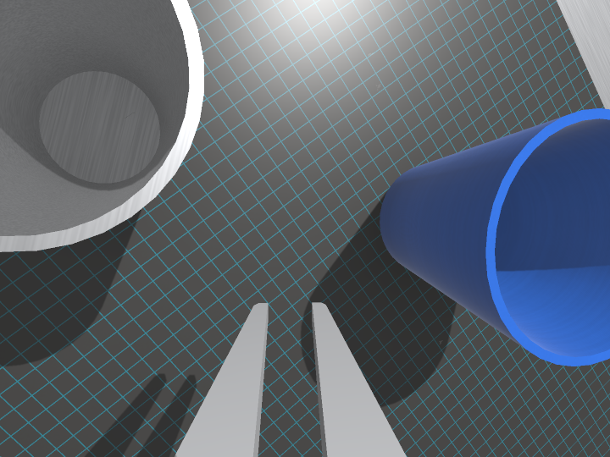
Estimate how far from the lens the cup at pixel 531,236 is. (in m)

0.185 metres

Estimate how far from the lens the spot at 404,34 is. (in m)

0.199 metres

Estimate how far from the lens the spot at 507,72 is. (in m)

0.217 metres

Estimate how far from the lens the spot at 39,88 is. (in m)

0.150 metres

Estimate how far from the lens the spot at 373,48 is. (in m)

0.196 metres

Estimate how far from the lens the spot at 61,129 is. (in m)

0.160 metres

